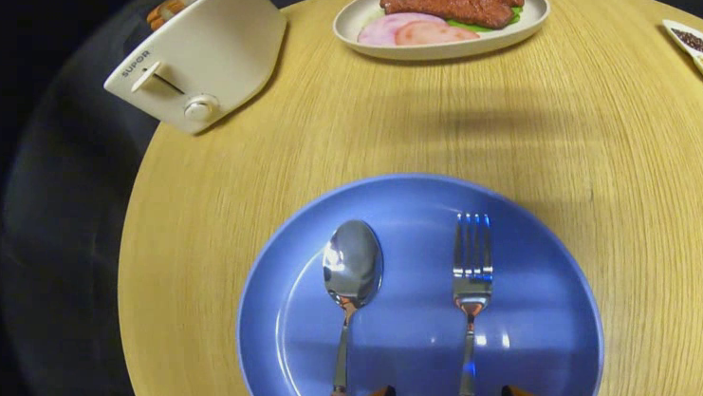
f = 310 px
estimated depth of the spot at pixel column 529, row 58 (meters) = 0.20
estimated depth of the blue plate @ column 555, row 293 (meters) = 0.12
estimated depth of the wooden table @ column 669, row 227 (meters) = 0.11
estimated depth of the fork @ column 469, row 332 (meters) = 0.14
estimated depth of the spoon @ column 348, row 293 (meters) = 0.17
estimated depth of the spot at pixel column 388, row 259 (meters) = 0.17
